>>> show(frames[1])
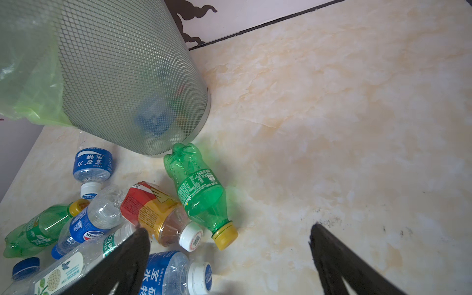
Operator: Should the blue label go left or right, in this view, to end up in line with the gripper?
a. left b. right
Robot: b
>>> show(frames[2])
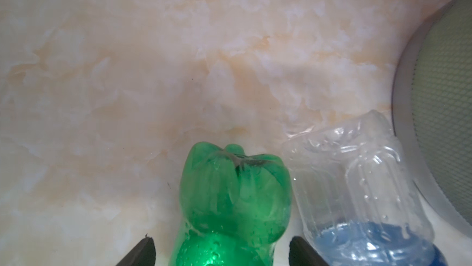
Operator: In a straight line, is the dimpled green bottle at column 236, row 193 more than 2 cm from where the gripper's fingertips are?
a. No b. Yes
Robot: b
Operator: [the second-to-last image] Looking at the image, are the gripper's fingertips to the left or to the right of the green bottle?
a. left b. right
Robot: b
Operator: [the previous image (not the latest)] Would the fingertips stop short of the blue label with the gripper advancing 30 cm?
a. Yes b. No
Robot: b
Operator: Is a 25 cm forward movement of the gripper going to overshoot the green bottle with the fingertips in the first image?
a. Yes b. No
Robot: a
